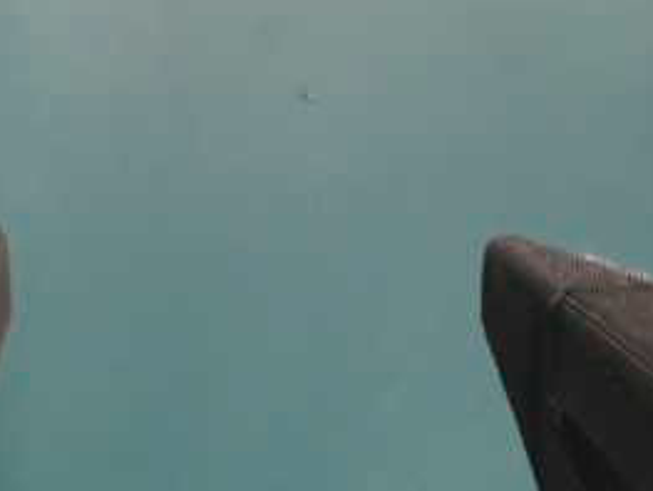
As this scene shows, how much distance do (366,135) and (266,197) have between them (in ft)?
0.07

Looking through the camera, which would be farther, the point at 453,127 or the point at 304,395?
the point at 453,127

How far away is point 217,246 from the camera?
0.28m

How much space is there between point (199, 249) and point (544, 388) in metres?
0.14

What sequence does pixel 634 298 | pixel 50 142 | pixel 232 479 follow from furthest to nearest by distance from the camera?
pixel 50 142, pixel 232 479, pixel 634 298

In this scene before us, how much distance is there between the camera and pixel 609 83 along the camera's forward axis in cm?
29.5

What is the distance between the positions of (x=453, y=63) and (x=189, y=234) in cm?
5.9

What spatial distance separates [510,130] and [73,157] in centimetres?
8.0

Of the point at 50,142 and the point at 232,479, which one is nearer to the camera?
the point at 232,479

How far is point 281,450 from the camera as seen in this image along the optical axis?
26.7 cm

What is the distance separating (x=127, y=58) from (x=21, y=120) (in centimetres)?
2.3

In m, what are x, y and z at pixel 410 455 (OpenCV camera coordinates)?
(0.014, 0.035, 0.267)

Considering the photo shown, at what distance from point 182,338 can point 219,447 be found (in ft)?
0.07

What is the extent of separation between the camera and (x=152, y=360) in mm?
272

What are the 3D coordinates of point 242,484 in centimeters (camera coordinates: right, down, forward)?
(-1.4, 4.0, 26.5)

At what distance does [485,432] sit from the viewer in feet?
0.88

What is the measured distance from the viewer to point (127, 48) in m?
0.29

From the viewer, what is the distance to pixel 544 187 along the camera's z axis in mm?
287

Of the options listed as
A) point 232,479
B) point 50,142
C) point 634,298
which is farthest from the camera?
point 50,142

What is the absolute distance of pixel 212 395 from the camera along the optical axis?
27.0 cm

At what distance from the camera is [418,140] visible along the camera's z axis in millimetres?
290

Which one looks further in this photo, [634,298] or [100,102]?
[100,102]

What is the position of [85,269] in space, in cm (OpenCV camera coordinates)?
(-4.3, 0.4, 27.8)
